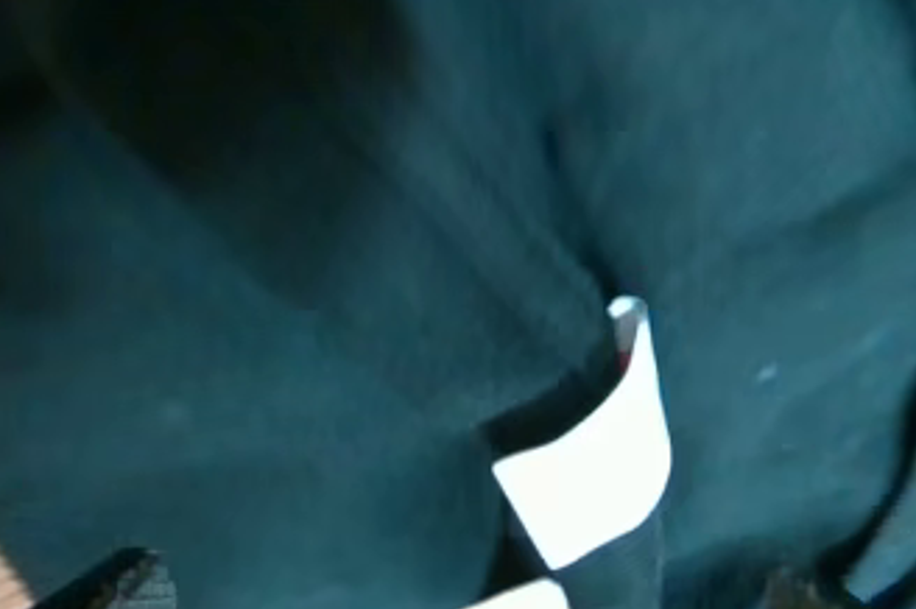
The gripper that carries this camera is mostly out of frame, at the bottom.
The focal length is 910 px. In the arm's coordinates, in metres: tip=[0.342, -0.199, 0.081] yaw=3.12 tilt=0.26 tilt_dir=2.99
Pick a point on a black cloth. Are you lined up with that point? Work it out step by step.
Black cloth: at (291, 71)
Where the gripper would land: (351, 245)
Error right in the picture: about -0.009 m
Error up in the picture: about 0.034 m
Picture right, in the arm's axes = (cos(yaw), sin(yaw)) = (cos(3.12), sin(3.12)) = (-1.000, 0.022)
Picture up, in the arm's axes = (-sin(yaw), cos(yaw)) = (-0.022, -1.000)
Move = error right * picture right + error up * picture up = -0.009 * (-1.000, 0.022) + 0.034 * (-0.022, -1.000) = (0.008, -0.034) m
Target = tip + move = (0.342, -0.199) + (0.008, -0.034) = (0.350, -0.233) m
Distance to move = sqrt(0.008^2 + (-0.034)^2) = 0.035 m
Lined up (within 0.02 m)? 0.035 >= 0.02, so no
